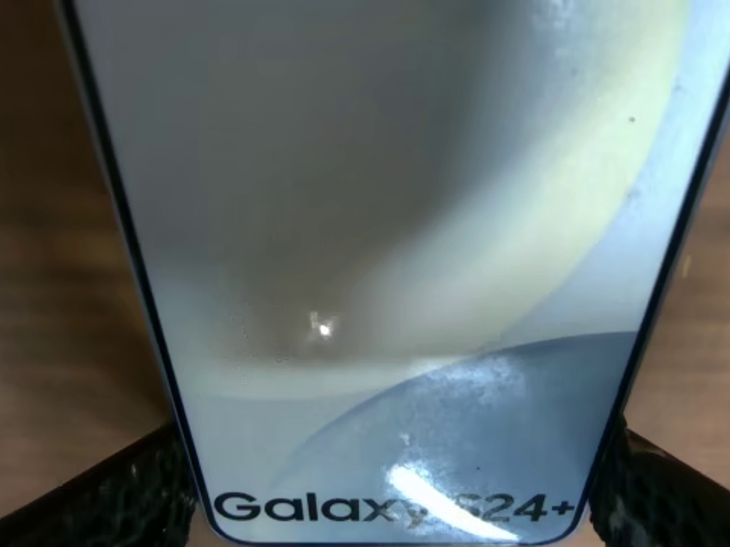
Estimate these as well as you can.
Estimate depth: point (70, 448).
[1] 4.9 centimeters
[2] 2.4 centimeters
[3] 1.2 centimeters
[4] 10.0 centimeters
[4] 10.0 centimeters
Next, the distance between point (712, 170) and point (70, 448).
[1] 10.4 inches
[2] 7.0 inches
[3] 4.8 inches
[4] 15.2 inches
[3] 4.8 inches
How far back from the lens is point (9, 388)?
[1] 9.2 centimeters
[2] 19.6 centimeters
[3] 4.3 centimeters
[1] 9.2 centimeters
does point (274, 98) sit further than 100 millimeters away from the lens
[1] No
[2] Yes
[1] No
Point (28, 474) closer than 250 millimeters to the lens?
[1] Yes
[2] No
[1] Yes
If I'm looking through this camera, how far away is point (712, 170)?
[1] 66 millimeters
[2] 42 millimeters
[1] 66 millimeters
